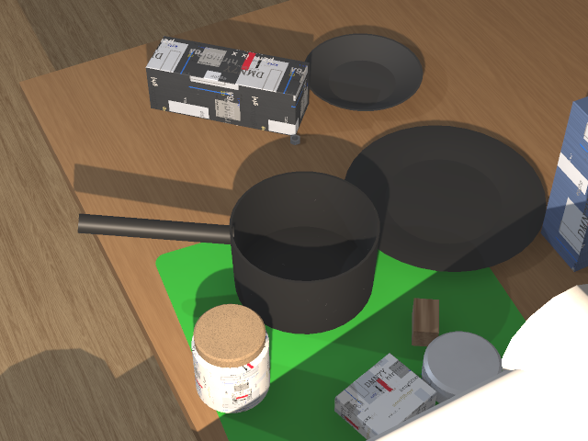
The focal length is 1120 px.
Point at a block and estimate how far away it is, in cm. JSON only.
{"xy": [424, 322], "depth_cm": 125.0}
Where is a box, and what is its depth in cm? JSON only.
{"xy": [384, 398], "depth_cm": 118.4}
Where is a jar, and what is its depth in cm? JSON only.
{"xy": [231, 358], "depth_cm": 113.3}
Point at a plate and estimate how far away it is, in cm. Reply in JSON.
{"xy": [449, 197], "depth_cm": 141.4}
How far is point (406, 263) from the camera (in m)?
1.327
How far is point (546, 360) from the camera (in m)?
0.780
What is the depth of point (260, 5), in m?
2.768
